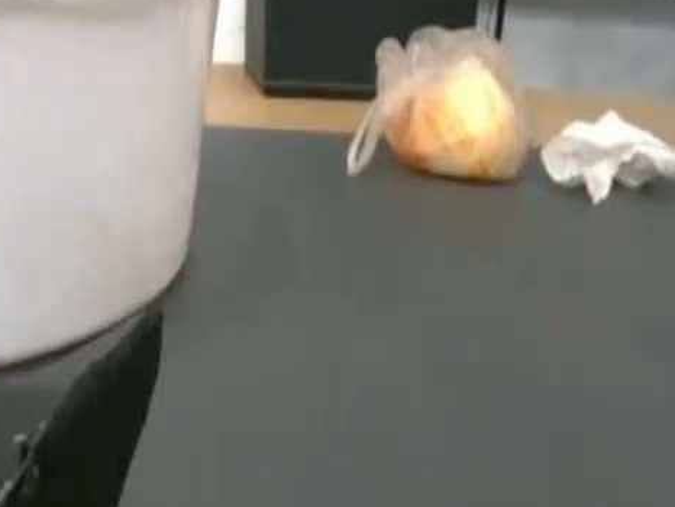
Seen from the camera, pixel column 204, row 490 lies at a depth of 18.4cm.
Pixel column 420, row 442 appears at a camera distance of 21.3cm.
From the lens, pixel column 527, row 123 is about 47.0cm away.
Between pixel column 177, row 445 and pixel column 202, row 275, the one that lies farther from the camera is pixel column 202, row 275.
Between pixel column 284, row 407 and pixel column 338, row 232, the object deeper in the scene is pixel column 338, row 232.
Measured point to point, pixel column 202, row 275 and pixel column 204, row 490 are 12.5cm apart.
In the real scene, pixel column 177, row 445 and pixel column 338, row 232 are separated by 17.4cm, point to point.
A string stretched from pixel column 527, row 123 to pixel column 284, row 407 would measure 30.4cm.
